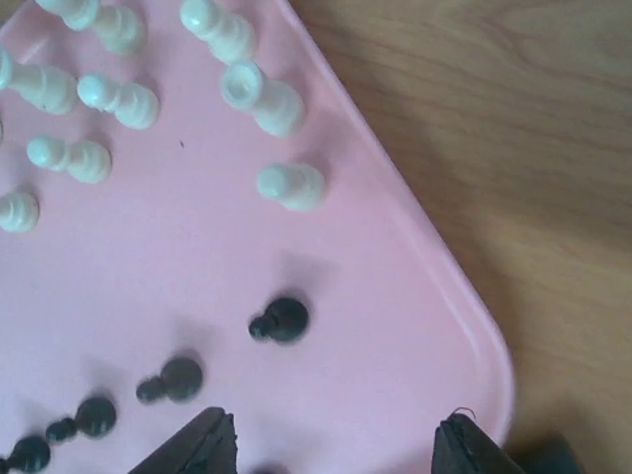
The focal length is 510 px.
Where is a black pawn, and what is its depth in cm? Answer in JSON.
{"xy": [285, 319], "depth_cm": 16.1}
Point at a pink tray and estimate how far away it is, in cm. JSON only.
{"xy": [148, 265], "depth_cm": 18.9}
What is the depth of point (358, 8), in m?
0.165
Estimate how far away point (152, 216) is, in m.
0.188
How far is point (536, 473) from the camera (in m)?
0.137
